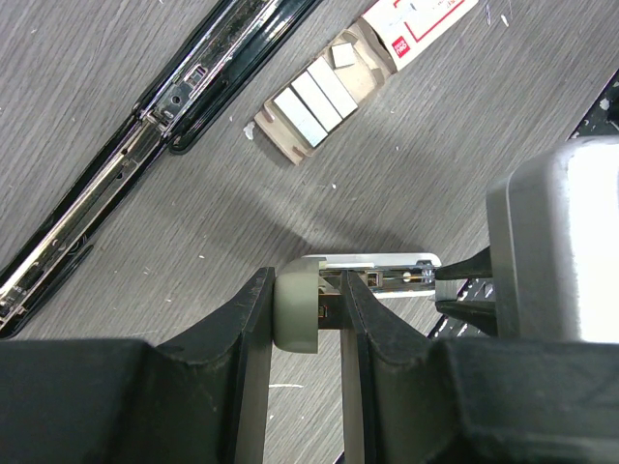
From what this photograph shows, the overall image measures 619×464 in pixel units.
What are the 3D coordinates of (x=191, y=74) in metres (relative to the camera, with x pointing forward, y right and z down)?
(0.190, -0.059, -0.080)

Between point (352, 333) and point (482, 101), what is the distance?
23.1 centimetres

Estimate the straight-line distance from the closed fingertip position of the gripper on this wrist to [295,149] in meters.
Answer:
0.107

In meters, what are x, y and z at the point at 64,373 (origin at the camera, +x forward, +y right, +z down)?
(0.032, -0.021, 0.012)

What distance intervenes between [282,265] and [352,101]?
0.111 m

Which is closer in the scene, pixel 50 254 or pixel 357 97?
pixel 50 254

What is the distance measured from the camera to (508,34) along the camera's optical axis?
0.252 metres

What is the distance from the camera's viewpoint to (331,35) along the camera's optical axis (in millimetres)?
227

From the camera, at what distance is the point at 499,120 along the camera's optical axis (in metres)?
0.263

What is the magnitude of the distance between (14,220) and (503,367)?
0.834ft

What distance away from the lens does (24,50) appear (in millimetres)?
195

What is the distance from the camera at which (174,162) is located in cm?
22.2

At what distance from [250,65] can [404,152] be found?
0.367 ft

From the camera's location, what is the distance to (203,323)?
0.090m

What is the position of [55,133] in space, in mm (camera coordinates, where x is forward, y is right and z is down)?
(205, -139, -55)

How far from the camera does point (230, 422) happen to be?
0.210 ft

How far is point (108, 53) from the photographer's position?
20.3cm

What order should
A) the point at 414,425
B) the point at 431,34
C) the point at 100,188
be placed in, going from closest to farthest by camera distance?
the point at 414,425 → the point at 100,188 → the point at 431,34

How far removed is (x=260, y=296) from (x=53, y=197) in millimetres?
169

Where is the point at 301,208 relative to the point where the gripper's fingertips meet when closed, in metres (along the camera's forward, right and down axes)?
(0.095, -0.003, -0.033)

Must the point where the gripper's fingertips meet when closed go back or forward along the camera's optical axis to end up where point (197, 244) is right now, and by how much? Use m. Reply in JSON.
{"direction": "forward", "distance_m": 0.085}

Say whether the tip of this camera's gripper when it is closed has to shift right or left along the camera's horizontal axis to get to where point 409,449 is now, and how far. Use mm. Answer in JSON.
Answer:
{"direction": "right", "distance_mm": 16}

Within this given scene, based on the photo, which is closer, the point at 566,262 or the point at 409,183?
the point at 566,262

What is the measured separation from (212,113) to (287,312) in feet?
0.453

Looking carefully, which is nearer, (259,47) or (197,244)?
(259,47)

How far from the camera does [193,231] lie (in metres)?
0.233

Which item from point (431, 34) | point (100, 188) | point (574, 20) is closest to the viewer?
point (100, 188)
